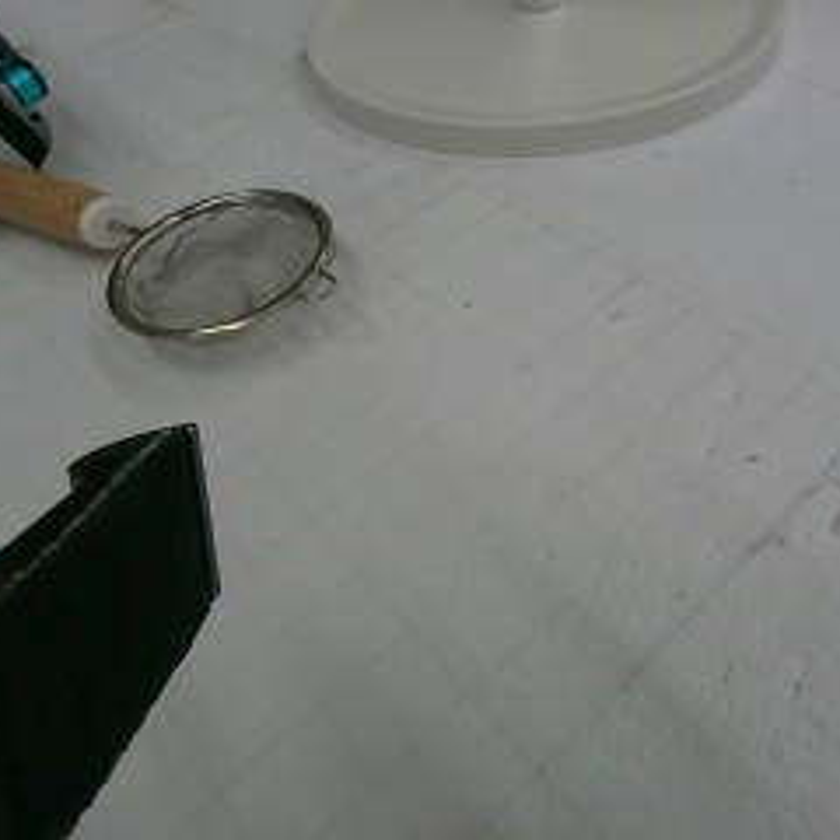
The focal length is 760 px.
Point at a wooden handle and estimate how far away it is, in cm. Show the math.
Location: (50, 204)
Edge pixels: (26, 227), (41, 173)
Size in pixels = √((41 - 26)² + (227 - 173)²) = 56 px
Physical size ≈ 1.9 cm
Depth = focal length · physical size / size in pixels = 760 · 1.9 / 56 = 25.8 cm
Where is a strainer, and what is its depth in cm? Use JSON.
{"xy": [218, 264], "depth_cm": 25.1}
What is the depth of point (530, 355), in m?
0.210
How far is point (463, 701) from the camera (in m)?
0.150
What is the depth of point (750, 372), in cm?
19.8
